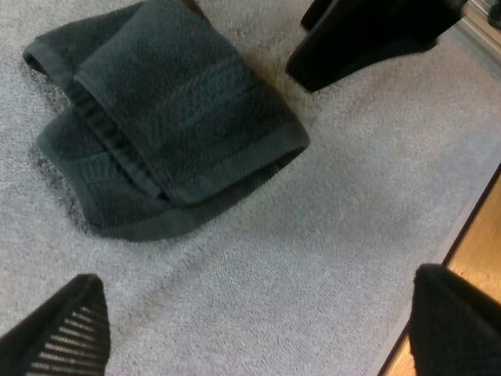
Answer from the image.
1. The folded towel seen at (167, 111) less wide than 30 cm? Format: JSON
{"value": true}
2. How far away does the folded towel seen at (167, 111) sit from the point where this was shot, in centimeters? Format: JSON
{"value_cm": 34.0}
